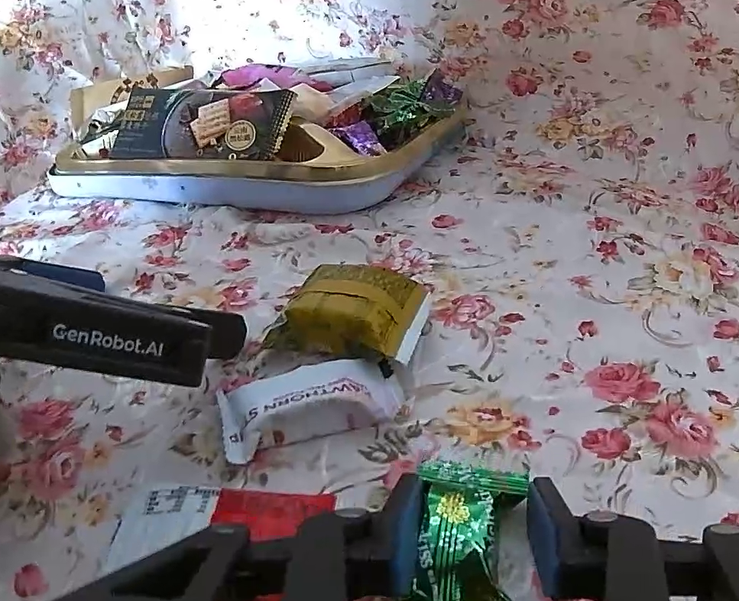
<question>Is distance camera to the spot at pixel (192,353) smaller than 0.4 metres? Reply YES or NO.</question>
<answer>YES.</answer>
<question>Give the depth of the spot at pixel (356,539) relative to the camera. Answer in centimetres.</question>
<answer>9.0 centimetres.</answer>
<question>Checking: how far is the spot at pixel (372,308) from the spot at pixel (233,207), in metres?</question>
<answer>0.163 metres.</answer>
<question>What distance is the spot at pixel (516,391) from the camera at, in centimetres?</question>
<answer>20.1 centimetres.</answer>
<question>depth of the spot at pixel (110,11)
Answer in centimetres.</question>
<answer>45.3 centimetres.</answer>
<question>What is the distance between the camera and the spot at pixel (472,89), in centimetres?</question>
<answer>43.8 centimetres.</answer>
